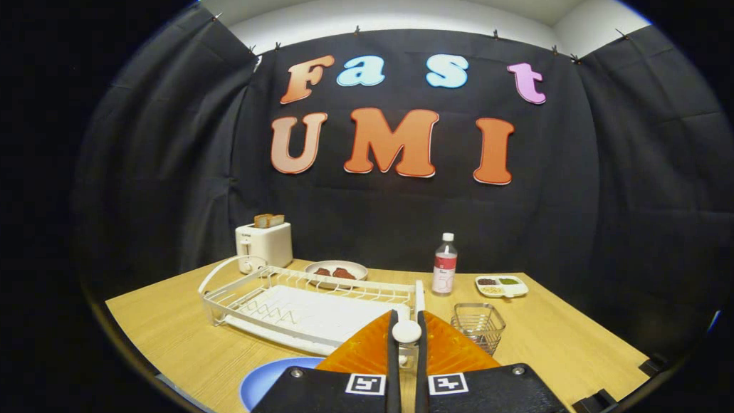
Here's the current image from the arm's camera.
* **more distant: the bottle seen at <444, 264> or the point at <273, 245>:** the point at <273, 245>
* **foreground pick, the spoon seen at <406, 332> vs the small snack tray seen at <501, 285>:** the spoon
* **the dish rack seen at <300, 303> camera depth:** 47.4 centimeters
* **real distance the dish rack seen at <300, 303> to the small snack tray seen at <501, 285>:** 55.2 centimeters
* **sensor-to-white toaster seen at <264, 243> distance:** 63.6 centimeters
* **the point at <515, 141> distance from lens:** 74.2 centimeters
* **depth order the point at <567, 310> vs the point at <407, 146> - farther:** the point at <407, 146>
